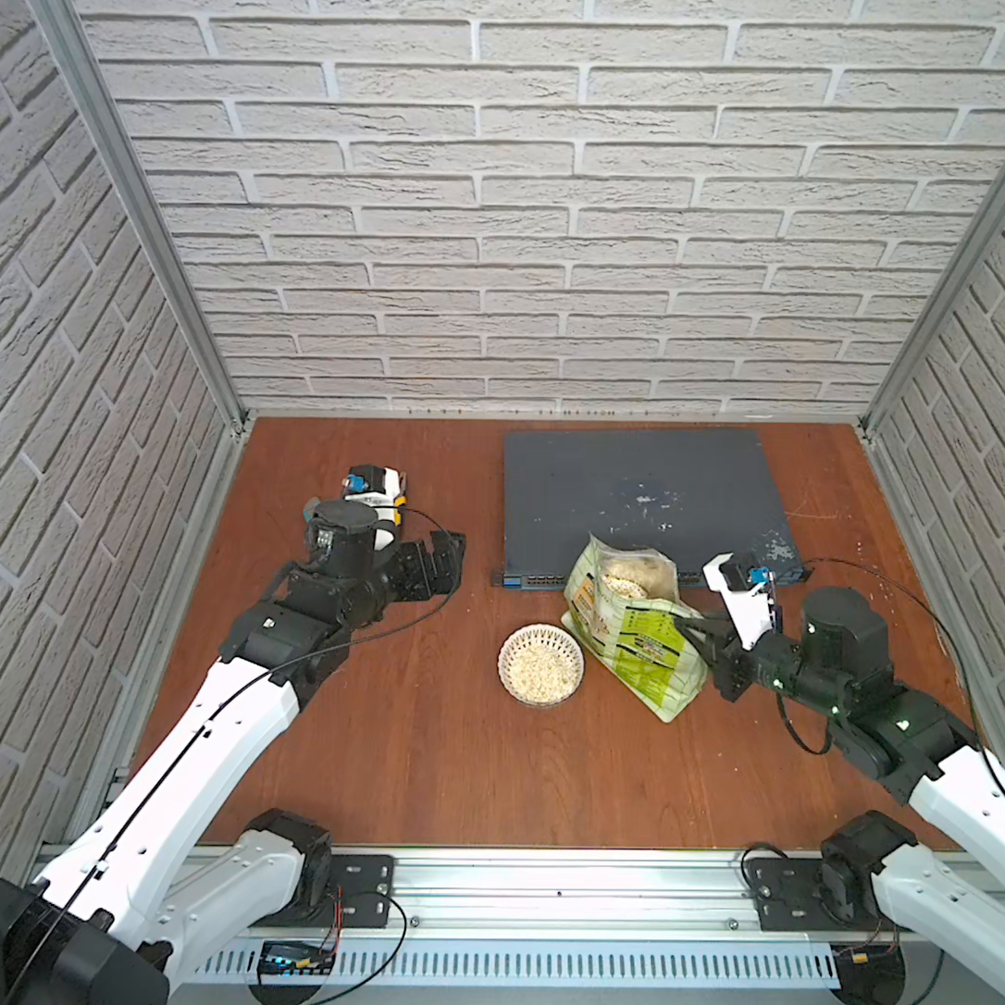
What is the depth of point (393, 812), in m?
0.815
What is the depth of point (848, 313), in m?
1.098
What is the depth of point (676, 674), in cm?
83.5
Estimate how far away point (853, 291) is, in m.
1.070
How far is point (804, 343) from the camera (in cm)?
114.6
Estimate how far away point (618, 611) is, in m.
0.783
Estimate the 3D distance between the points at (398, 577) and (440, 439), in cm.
56.1
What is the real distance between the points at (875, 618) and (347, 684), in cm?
65.5
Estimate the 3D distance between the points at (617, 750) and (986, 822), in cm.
43.3
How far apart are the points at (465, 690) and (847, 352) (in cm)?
85.8
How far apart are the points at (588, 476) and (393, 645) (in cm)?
40.5
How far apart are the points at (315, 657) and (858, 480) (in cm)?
97.2
